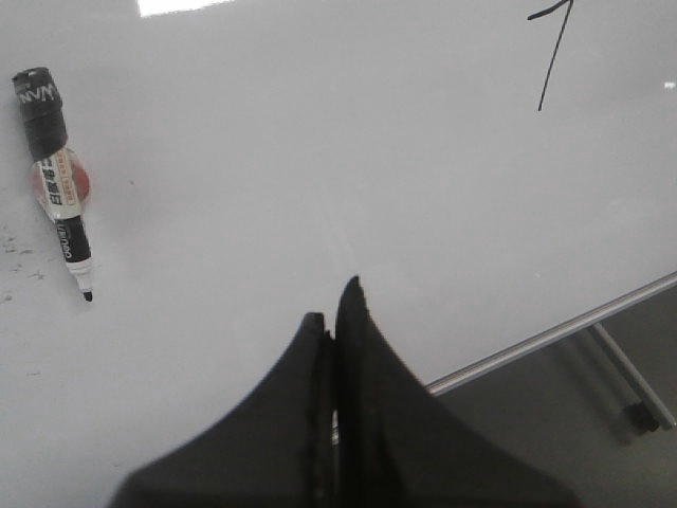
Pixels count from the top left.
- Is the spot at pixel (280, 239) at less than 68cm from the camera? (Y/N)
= Y
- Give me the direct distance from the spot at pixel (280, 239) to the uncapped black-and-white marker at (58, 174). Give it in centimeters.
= 14.7
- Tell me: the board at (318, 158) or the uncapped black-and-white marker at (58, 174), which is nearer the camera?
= uncapped black-and-white marker
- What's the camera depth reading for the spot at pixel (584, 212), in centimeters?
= 44.3
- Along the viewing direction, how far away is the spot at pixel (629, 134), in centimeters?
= 43.5
